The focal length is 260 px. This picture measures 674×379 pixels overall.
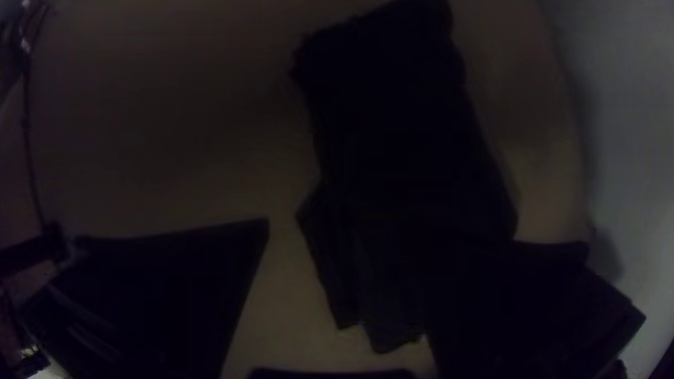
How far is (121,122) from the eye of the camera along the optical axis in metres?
0.163

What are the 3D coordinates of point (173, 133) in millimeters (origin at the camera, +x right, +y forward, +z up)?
(-134, 175, 42)

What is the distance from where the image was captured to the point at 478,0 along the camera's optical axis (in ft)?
0.699

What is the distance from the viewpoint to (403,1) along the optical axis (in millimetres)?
195

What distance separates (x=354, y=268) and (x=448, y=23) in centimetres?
25.5

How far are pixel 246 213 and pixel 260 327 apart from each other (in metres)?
0.112

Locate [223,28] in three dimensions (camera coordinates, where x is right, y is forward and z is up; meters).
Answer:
(-0.098, 0.171, 0.134)

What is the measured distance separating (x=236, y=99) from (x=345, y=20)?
0.382 feet

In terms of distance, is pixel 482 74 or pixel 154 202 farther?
pixel 482 74

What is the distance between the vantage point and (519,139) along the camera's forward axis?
23.9cm

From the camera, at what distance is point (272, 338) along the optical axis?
0.694 ft

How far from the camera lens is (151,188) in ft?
0.580

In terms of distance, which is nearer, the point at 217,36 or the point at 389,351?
the point at 217,36

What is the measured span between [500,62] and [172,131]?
0.345 metres

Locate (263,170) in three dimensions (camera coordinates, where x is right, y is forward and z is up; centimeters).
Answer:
(-5.7, 19.3, 1.4)

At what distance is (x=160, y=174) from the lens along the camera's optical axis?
17.7cm

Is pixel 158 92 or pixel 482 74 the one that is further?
pixel 482 74

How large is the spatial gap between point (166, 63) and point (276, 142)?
126 mm

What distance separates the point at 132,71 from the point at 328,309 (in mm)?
283

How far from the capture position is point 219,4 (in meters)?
0.166

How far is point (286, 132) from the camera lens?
0.193 metres
